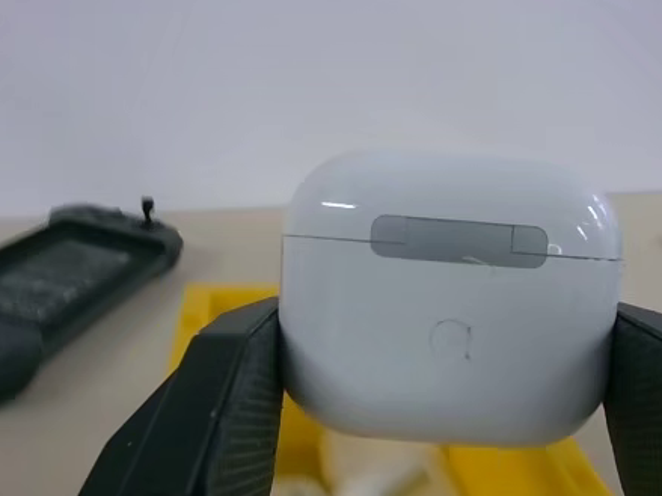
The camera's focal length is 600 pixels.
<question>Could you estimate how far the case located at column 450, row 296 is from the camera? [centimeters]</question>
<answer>8.6</answer>
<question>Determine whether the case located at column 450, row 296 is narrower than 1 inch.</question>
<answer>No</answer>
